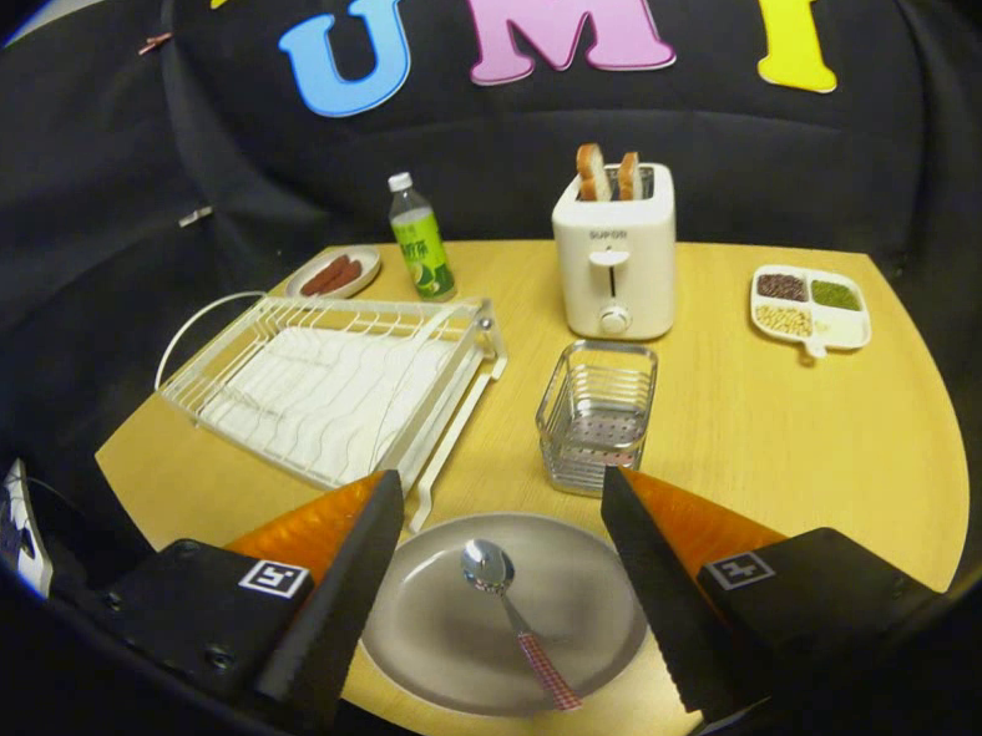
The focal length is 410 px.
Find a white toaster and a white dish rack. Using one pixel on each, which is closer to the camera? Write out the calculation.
White toaster: at (612, 234), depth ≈ 36.2 cm
White dish rack: at (335, 384), depth ≈ 46.4 cm
Depths: 36.2 < 46.4
Closer: white toaster
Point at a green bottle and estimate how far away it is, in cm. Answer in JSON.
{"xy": [413, 218], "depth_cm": 51.3}
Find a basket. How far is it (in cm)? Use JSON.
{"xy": [596, 402], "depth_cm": 35.5}
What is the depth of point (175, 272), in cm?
86.3
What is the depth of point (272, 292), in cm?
78.6
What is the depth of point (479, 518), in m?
0.275
